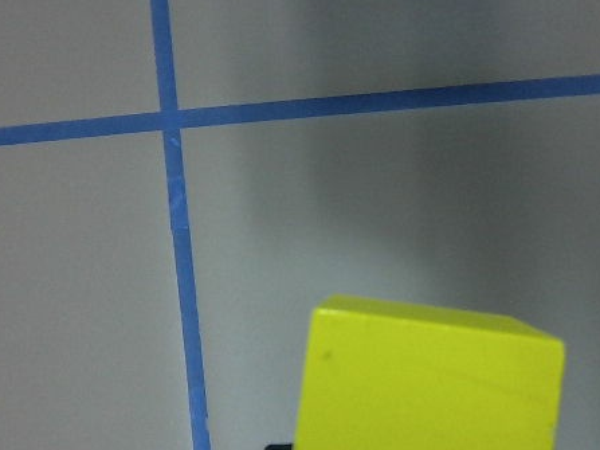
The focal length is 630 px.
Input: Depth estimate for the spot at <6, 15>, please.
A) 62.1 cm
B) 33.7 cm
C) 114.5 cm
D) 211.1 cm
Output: B
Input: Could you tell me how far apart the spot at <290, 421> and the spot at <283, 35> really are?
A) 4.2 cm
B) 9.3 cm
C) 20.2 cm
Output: C
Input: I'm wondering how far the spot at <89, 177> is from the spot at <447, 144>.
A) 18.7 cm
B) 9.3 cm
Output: A
